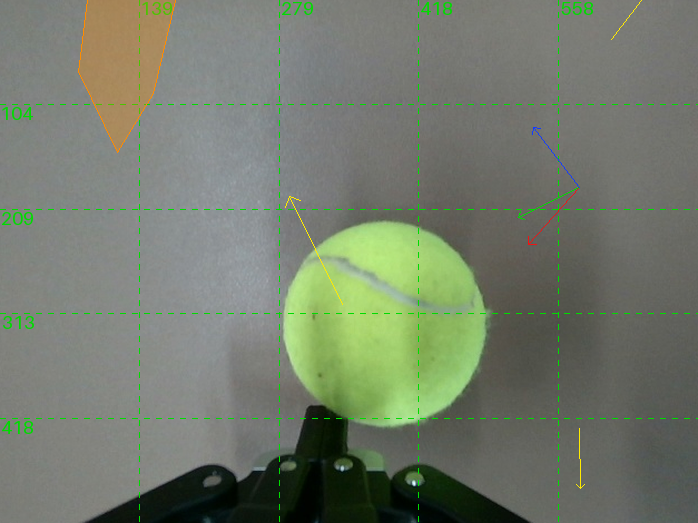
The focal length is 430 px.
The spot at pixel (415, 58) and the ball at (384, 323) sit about 10.9 centimetres from each other.
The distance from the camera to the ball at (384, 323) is 11.8 centimetres.
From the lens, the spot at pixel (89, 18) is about 16.8 centimetres away.
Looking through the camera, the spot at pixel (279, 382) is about 17.4 centimetres away.
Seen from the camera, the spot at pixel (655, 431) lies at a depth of 17.4 centimetres.
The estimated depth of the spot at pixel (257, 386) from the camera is 17.5 centimetres.
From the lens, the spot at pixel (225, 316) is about 17.3 centimetres away.
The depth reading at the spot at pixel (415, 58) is 16.8 centimetres.
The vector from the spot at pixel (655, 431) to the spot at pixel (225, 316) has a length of 18.2 centimetres.
